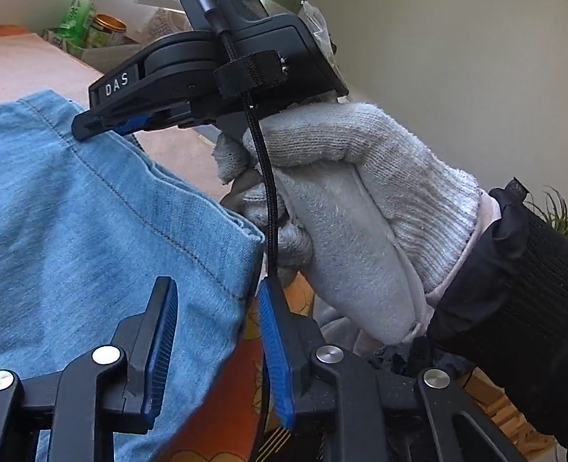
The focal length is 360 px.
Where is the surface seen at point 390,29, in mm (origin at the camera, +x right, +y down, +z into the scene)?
(579, -975, 1544)

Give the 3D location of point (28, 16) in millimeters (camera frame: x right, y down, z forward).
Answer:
(-430, -371, 421)

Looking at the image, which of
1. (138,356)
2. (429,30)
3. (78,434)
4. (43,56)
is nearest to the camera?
(78,434)

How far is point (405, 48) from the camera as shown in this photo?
156.5 cm

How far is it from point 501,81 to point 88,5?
1.801 metres

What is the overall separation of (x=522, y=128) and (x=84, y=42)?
75.24 inches

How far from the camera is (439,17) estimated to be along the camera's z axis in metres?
1.448

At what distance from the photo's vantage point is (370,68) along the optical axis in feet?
5.427

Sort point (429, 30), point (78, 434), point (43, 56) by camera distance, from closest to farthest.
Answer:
point (78, 434)
point (43, 56)
point (429, 30)

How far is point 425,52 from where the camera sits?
5.059ft

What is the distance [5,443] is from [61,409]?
14 millimetres

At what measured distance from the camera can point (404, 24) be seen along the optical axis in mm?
1512

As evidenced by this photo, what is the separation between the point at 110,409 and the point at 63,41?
681 mm

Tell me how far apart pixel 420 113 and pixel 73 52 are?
5.270 ft

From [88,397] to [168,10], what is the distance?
0.964 metres

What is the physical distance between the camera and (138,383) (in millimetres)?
69

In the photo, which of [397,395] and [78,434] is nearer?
[78,434]

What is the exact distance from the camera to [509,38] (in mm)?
1368

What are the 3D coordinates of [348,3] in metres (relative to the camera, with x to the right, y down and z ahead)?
(0.376, -1.126, 1.539)

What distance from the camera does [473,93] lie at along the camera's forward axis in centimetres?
154.1

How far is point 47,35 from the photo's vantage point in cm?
48.4

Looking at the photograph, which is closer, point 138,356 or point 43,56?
point 138,356

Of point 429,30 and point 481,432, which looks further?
point 429,30
